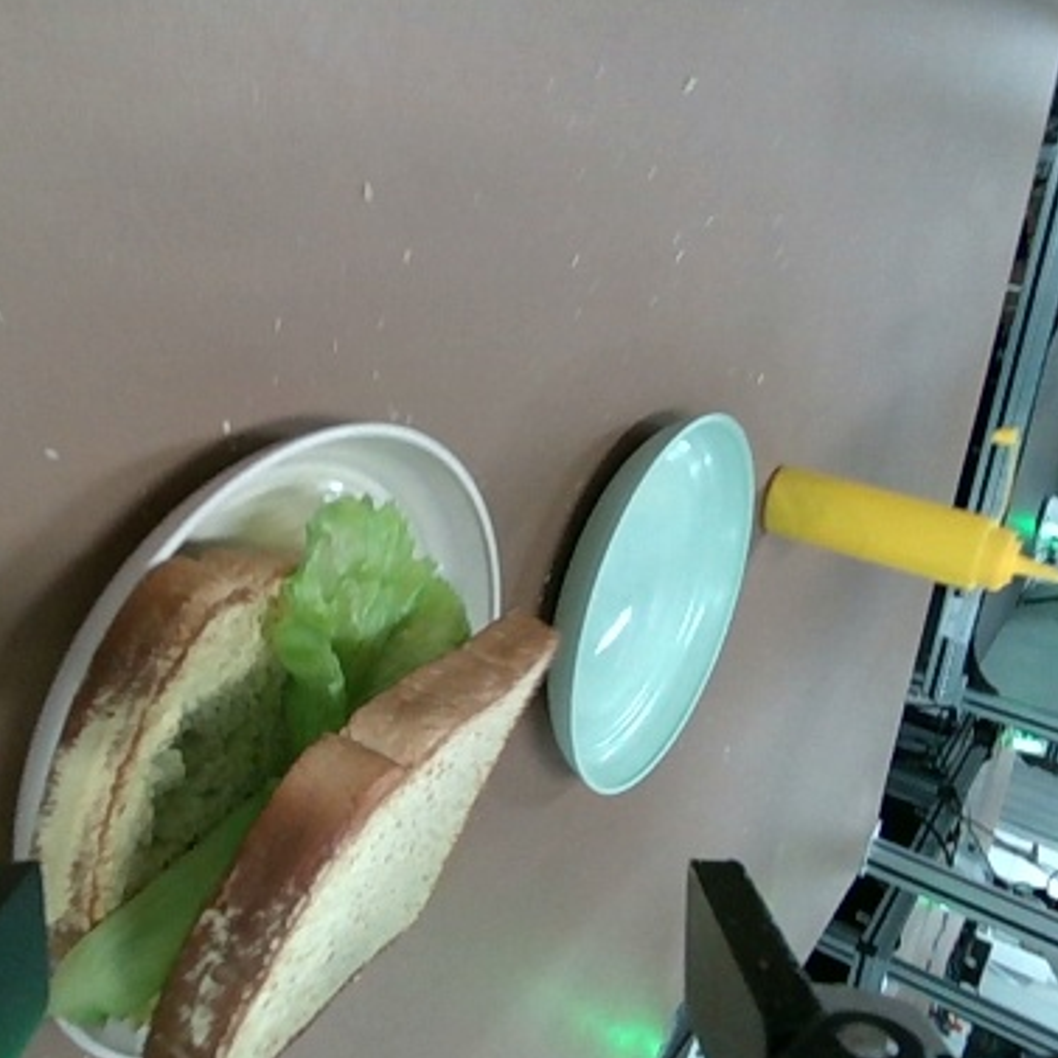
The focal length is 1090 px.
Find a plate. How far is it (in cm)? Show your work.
Pixel: (649, 587)
Endpoints: (583, 780), (714, 415)
Apparent span = sqrt((714 - 583)^2 + (780 - 415)^2) = 388 px
Actual span: about 18.7 cm
Depth = focal length * actual span / apparent span = 1090 * 18.7 / 388 = 52.5 cm
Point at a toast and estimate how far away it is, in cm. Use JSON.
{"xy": [338, 865], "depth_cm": 22.0}
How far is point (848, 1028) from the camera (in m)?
0.107
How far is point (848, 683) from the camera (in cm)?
110.5
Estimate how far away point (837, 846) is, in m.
1.288
